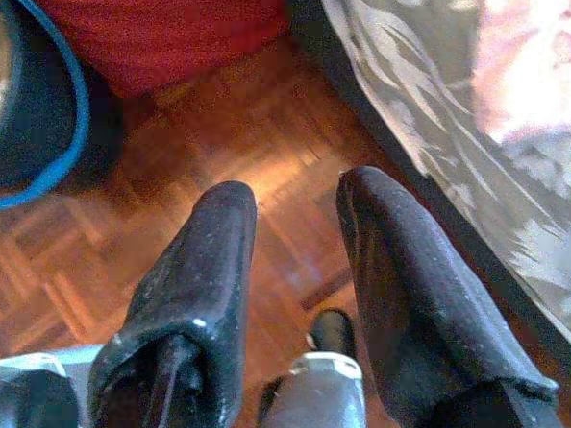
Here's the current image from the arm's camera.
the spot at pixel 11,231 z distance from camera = 74.4 centimetres
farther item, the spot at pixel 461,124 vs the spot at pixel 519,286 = the spot at pixel 519,286
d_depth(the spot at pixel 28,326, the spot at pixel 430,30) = 42.5 centimetres
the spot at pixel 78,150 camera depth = 55.5 centimetres
